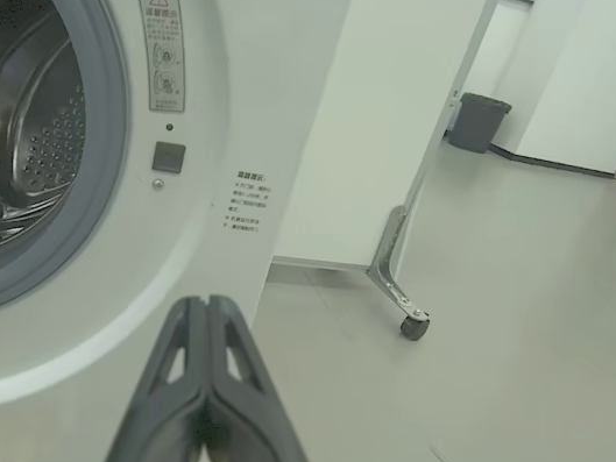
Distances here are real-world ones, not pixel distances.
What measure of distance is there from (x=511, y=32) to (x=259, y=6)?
11.560 feet

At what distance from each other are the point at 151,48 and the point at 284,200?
144mm

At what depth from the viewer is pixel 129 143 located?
0.39 meters

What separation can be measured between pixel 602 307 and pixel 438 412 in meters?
0.89

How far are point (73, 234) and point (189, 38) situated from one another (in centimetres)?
16.2

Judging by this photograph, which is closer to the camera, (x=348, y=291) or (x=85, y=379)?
(x=85, y=379)

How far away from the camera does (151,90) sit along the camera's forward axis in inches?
14.75

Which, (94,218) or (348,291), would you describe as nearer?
(94,218)

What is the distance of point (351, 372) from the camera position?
3.559ft

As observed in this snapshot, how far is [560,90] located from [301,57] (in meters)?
3.27

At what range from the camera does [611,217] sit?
2787mm

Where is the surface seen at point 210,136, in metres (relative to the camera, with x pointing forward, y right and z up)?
(0.398, -0.070, 0.066)

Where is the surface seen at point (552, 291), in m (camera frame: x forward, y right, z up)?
(1.749, 0.664, -0.171)

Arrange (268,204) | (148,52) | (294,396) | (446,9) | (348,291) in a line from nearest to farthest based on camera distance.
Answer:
(148,52) → (268,204) → (294,396) → (446,9) → (348,291)

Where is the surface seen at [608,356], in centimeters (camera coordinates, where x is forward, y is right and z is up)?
(146.4, 67.9, -29.2)

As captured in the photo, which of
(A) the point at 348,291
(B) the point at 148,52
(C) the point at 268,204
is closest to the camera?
(B) the point at 148,52

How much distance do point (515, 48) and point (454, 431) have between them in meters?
2.98

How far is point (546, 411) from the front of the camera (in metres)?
1.17

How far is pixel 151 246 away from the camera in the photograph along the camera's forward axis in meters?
0.42

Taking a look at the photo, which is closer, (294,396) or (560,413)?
(294,396)

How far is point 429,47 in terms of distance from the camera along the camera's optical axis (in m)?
1.18

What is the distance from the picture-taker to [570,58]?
3.23 meters

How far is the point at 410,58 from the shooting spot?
1.17m
